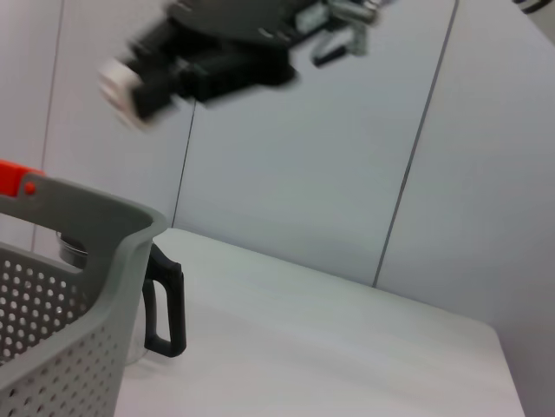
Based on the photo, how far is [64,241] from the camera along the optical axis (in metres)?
0.477

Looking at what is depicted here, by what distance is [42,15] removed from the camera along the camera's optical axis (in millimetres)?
531

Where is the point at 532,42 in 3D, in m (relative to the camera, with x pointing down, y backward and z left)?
(-0.247, -0.775, -0.379)

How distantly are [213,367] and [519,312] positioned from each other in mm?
543

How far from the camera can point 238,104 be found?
0.906 meters

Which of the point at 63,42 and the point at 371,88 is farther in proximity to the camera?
the point at 371,88

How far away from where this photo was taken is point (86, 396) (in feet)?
0.987

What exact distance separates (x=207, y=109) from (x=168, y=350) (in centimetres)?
51.7

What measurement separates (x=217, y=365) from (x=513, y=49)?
617 millimetres

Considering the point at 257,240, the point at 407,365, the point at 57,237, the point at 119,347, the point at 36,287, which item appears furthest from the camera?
the point at 257,240

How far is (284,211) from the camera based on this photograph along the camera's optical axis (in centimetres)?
91.8

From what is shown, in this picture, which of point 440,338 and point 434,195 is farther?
point 434,195

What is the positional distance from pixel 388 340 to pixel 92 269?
451mm

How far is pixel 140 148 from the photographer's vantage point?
2.577ft

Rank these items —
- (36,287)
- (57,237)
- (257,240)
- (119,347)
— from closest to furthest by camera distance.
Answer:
(119,347) → (36,287) → (57,237) → (257,240)

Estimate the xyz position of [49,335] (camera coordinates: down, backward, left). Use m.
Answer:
(0.092, -0.396, 0.165)

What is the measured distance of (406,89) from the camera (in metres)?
0.831

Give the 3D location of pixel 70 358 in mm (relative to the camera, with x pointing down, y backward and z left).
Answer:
(73, -268, 101)

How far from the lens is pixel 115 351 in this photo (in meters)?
0.323

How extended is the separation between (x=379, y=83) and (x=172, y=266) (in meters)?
0.505

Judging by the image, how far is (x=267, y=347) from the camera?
0.612 m

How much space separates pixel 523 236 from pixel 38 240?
0.690m

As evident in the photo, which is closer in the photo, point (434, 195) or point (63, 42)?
point (63, 42)
